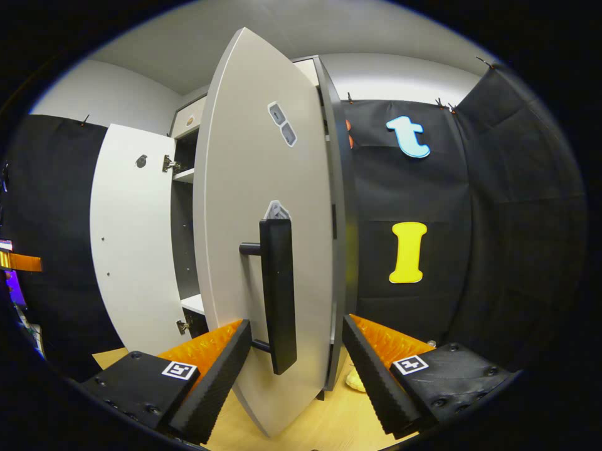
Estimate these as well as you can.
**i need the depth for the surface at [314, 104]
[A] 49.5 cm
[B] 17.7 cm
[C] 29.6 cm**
C

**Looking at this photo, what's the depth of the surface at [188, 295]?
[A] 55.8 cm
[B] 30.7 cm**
A

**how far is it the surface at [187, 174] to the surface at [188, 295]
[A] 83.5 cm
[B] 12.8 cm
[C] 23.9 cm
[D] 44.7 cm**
D

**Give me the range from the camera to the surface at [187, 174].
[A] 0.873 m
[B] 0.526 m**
B

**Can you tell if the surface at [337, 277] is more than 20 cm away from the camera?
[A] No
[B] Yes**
B

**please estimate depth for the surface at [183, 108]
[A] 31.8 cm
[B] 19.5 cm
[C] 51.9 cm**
C

